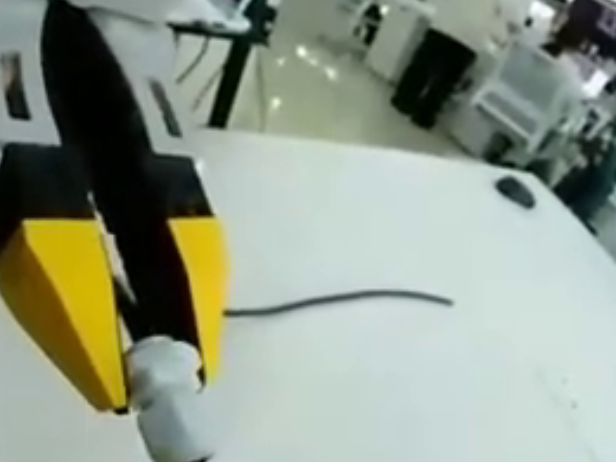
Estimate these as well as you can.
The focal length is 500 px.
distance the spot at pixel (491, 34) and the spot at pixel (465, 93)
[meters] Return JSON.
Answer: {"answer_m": 0.473}
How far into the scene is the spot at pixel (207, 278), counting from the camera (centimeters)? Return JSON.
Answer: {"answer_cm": 13.5}
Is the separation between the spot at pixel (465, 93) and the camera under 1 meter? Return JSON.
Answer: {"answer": false}
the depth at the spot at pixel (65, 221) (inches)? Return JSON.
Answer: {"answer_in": 4.2}
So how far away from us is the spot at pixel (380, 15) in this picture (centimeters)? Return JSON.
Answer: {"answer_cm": 404.3}
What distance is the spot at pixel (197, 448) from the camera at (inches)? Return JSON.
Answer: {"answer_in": 4.1}
